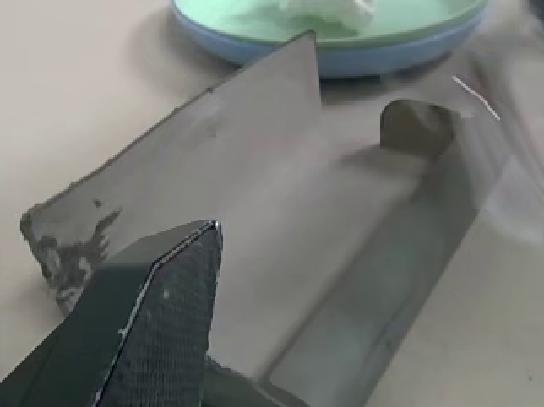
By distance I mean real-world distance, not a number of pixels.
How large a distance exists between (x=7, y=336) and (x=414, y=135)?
16.3 centimetres

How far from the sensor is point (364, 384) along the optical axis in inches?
7.19

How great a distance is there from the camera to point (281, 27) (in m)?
0.378

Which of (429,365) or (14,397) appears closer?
(14,397)

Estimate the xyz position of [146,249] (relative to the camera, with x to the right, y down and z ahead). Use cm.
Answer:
(-1.6, 0.6, 8.8)

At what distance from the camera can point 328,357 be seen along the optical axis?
184 millimetres

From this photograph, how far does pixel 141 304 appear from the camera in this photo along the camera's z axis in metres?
0.074

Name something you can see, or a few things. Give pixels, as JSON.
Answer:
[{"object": "plates", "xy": [321, 31]}]

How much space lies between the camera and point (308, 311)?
210mm

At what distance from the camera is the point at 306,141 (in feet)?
0.919

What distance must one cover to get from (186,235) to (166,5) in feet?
1.187

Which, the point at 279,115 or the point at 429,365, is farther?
the point at 279,115

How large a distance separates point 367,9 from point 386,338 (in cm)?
21.9

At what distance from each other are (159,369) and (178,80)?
0.920ft

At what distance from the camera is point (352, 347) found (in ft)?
0.614

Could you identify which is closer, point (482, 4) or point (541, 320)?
point (541, 320)

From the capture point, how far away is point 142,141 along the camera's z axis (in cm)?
19.4

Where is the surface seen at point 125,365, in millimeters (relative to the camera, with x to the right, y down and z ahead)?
(-14, 16, 68)
